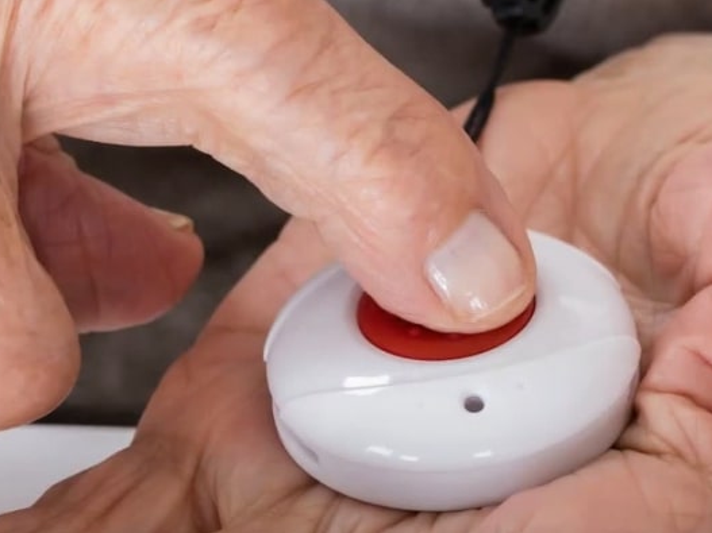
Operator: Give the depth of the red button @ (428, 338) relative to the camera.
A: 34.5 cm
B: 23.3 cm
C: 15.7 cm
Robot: B
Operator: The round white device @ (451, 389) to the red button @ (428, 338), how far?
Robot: 0.9 cm
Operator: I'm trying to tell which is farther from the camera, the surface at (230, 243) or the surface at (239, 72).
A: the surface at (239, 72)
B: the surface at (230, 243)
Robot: B
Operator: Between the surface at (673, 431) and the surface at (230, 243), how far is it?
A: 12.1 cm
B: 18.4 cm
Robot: A
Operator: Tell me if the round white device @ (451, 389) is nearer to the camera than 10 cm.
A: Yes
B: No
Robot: B
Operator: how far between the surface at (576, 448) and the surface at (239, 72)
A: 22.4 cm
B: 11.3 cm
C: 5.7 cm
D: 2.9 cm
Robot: C
